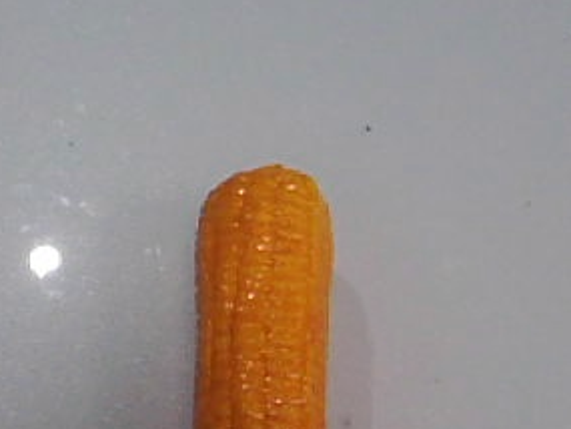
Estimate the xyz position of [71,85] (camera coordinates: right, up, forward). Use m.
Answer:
(-0.085, 0.051, 0.389)

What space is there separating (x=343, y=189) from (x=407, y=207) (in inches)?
0.93

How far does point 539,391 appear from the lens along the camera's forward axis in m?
0.319

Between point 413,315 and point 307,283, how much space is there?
61 mm

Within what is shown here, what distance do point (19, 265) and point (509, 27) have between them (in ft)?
0.695

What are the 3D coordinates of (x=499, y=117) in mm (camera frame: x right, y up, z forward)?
(79, 36, 378)

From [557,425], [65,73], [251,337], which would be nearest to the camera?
[251,337]

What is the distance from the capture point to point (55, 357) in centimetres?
32.5

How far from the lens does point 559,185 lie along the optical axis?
36.1 cm

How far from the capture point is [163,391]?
319 mm

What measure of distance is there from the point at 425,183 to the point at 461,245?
0.028 metres

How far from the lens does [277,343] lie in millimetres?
275

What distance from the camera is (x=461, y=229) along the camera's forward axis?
1.154 feet

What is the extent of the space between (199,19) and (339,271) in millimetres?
131

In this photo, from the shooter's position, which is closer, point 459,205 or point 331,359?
point 331,359

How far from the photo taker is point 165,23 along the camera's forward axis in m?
0.406

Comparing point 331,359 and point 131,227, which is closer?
point 331,359

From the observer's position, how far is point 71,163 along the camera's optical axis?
369mm

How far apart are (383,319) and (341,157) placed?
6.8 centimetres

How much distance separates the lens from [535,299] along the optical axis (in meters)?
0.337

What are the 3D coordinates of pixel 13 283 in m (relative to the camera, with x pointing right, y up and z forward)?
(-0.096, -0.024, 0.341)

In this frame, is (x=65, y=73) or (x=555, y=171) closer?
(x=555, y=171)

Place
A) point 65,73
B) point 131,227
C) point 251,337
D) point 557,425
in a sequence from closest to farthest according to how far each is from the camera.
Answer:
point 251,337 → point 557,425 → point 131,227 → point 65,73
